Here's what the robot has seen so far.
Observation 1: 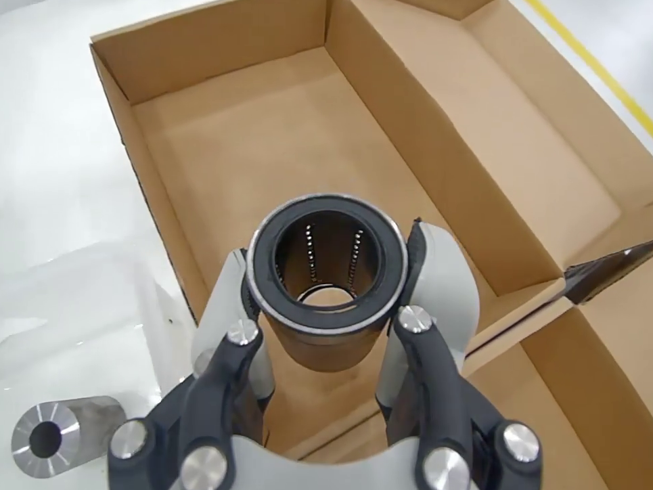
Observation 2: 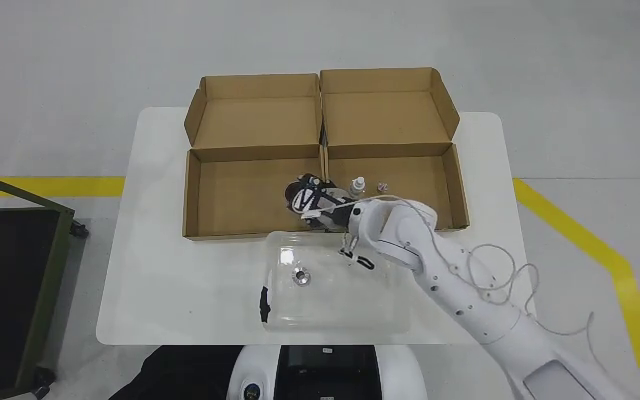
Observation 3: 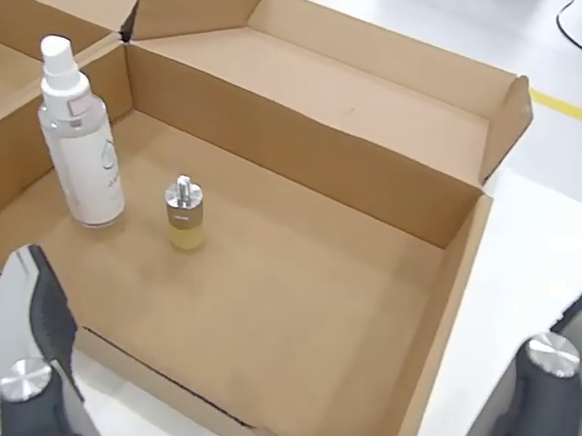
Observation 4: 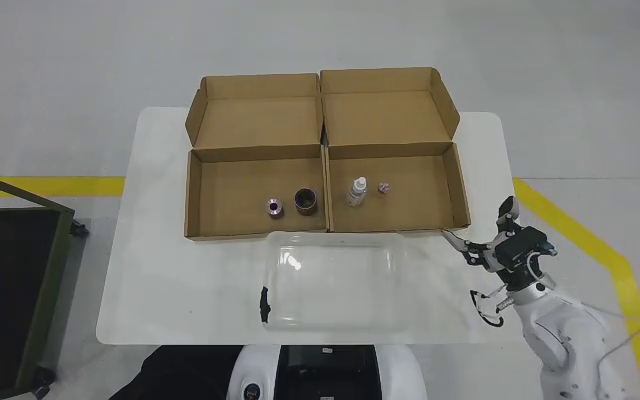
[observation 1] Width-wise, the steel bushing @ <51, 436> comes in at 0.04 m.
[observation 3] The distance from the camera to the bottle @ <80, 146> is 0.30 m.
